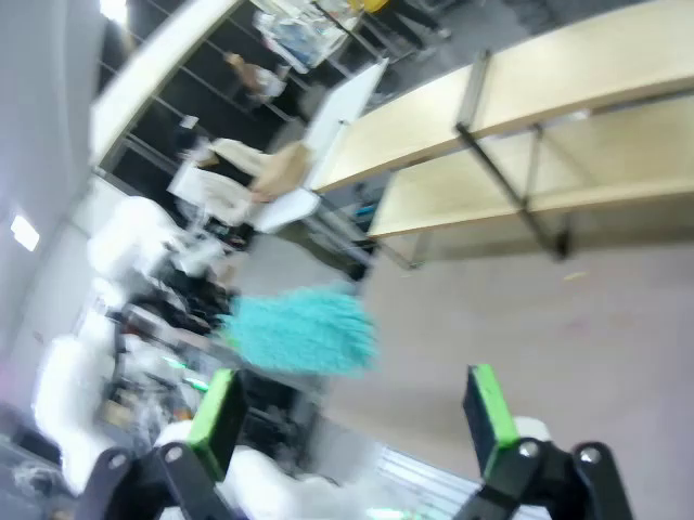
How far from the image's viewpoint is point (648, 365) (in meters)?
0.448

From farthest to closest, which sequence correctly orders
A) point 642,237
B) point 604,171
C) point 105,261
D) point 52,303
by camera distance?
1. point 52,303
2. point 105,261
3. point 642,237
4. point 604,171

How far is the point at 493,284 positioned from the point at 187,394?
70.89 inches

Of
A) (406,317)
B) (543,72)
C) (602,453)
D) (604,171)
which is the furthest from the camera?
(406,317)

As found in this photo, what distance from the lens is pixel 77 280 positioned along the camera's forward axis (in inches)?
172.45

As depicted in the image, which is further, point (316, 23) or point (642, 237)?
point (316, 23)

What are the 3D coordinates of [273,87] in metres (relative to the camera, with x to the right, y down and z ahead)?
(-0.911, -2.231, 4.442)

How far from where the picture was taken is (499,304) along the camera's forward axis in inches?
28.95

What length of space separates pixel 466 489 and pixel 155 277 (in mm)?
751

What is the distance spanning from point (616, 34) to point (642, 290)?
39.8 cm

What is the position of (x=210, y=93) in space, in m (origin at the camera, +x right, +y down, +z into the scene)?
(-1.882, -2.396, 4.815)

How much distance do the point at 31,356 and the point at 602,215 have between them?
19.211 feet

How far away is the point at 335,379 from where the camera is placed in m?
1.015

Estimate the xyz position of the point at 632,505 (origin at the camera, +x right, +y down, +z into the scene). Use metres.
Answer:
(0.394, 0.329, 0.360)

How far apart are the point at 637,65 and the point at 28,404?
612.7cm

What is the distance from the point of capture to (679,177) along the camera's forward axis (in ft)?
1.263

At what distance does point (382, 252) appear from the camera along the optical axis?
113.8cm

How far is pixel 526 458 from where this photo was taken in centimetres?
8.0

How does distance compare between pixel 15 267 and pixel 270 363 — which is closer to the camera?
pixel 270 363

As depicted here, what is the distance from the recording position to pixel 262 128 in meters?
5.220

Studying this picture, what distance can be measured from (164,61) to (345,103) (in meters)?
3.856

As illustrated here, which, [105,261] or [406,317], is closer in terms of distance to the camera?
[105,261]

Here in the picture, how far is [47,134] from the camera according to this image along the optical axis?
237.2cm
